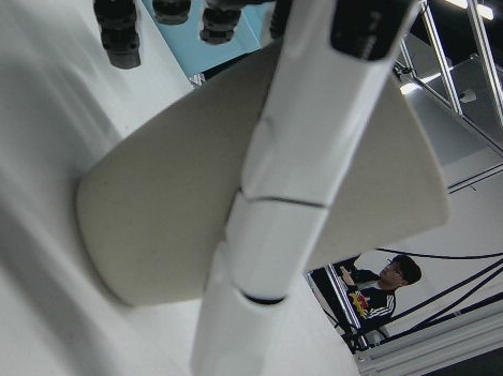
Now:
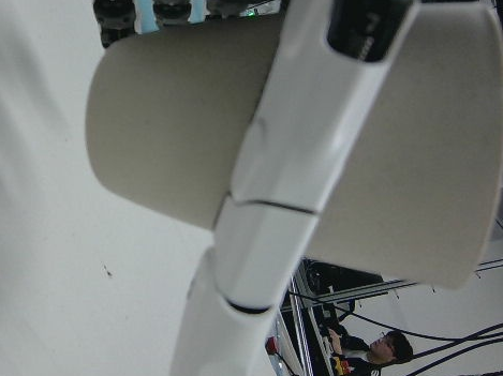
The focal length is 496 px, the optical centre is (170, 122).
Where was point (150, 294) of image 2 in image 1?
hidden
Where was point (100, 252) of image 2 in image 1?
hidden
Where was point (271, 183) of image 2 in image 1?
moved
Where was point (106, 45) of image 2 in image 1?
on the gripper
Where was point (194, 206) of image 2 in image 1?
moved
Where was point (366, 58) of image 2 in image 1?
on the gripper
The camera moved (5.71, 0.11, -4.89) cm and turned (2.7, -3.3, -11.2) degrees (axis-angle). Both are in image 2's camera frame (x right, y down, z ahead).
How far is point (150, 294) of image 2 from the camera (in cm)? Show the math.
In image 1: hidden, so can't triangulate
Depth ≈ 38.0 cm
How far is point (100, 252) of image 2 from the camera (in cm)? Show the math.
In image 1: hidden, so can't triangulate
Depth ≈ 31.9 cm
